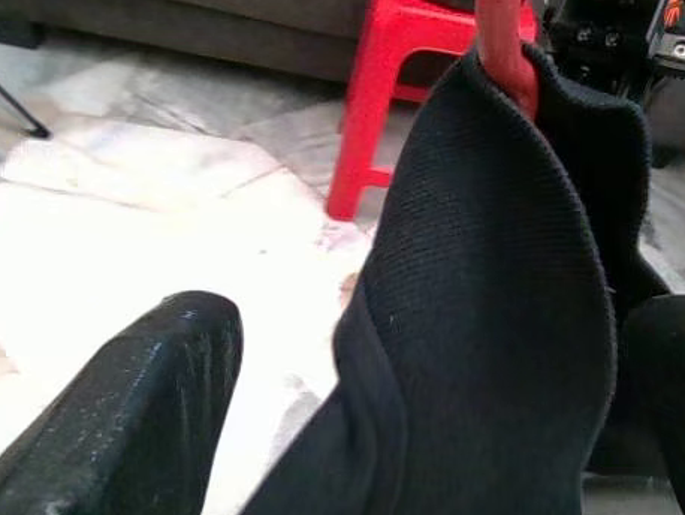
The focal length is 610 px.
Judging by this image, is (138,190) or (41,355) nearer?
(41,355)

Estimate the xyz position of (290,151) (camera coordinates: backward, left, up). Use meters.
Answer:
(-1.337, 0.111, 0.227)

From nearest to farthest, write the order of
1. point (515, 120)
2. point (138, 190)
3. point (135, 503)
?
point (135, 503)
point (515, 120)
point (138, 190)

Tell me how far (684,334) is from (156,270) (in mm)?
1037

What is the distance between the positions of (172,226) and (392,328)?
1.057 m

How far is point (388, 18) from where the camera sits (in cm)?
98.1

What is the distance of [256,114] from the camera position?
4.601ft

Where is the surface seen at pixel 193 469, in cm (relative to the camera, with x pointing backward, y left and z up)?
(-8.1, 2.0, -2.8)

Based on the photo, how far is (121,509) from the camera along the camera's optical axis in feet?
0.201

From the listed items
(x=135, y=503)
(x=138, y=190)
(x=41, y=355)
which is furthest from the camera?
(x=138, y=190)

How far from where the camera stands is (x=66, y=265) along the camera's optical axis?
103.9cm

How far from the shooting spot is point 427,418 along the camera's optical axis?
11.8 centimetres

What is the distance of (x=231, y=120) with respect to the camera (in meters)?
1.368

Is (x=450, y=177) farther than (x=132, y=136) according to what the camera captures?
No

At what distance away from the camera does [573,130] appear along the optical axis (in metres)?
0.109

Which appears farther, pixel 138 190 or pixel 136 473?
pixel 138 190

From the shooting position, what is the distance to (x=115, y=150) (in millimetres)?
1241

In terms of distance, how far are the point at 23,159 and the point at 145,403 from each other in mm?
1275

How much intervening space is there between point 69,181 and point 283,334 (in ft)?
1.670

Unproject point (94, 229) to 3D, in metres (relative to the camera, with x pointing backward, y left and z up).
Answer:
(-1.097, 0.431, 0.047)

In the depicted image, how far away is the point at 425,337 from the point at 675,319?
0.149 feet

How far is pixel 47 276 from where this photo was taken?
3.352 feet
